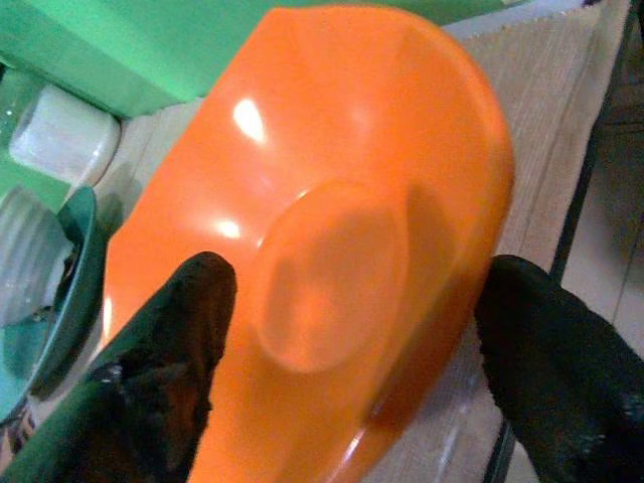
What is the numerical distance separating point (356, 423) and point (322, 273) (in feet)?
0.321

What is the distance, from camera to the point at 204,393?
0.076 meters

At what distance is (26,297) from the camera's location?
37.6 centimetres

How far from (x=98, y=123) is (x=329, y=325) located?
458 millimetres

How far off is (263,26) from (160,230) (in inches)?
4.45

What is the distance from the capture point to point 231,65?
18.6 centimetres

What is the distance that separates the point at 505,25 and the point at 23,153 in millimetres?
518

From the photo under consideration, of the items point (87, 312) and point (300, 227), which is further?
point (87, 312)

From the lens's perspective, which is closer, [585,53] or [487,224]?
[487,224]

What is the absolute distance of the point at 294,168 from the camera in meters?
0.195

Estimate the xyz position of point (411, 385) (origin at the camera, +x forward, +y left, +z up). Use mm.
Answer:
(80, -17, -29)

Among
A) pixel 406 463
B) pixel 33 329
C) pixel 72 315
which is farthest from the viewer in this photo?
pixel 33 329

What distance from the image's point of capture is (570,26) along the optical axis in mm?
146

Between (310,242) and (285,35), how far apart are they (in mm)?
88

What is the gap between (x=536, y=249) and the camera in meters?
0.128

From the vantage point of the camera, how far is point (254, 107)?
18.9cm

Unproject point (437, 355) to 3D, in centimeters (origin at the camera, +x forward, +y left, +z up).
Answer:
(8.1, -2.3, -2.4)

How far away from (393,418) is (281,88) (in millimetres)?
148

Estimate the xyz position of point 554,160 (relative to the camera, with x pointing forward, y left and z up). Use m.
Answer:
(0.133, -0.076, 0.025)

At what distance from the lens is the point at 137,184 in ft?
1.310

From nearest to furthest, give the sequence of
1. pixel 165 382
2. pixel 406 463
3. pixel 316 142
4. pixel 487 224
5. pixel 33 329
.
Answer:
pixel 165 382 < pixel 487 224 < pixel 406 463 < pixel 316 142 < pixel 33 329

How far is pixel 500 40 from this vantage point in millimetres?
162
